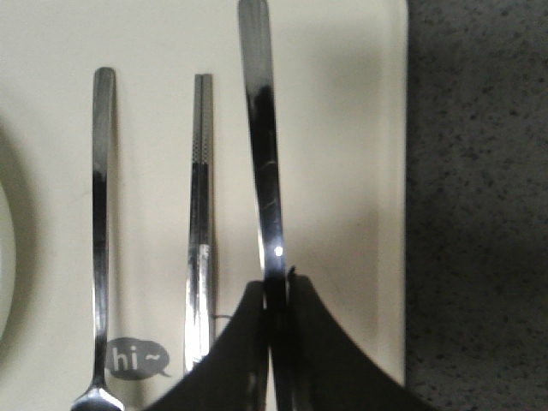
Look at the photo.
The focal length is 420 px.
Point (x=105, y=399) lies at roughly 18.3 cm from the camera.
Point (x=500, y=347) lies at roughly 16.9 cm from the camera.
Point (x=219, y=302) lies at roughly 18.5 cm from the camera.
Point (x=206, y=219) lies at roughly 18.5 cm from the camera.
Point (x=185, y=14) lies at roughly 19.2 cm from the camera.
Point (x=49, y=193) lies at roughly 19.6 cm from the camera.
